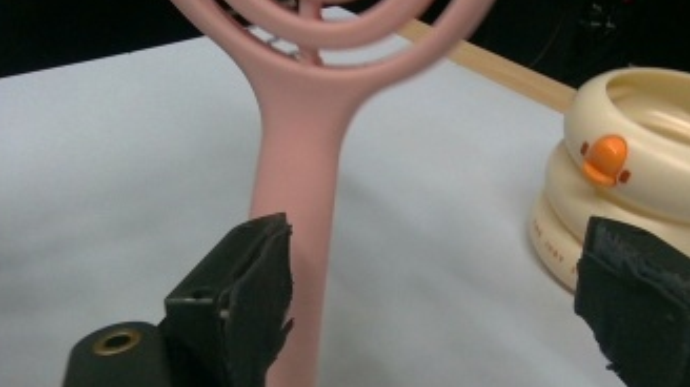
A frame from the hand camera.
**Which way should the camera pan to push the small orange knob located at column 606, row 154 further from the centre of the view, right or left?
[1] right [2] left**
2

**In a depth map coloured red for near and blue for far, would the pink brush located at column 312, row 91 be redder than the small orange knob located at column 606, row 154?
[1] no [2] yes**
2

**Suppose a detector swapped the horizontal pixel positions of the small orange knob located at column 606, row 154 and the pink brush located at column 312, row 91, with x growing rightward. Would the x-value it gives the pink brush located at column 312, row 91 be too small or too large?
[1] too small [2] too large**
2

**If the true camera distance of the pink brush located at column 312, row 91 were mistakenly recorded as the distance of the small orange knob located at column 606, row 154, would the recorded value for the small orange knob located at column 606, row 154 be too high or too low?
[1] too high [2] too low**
2

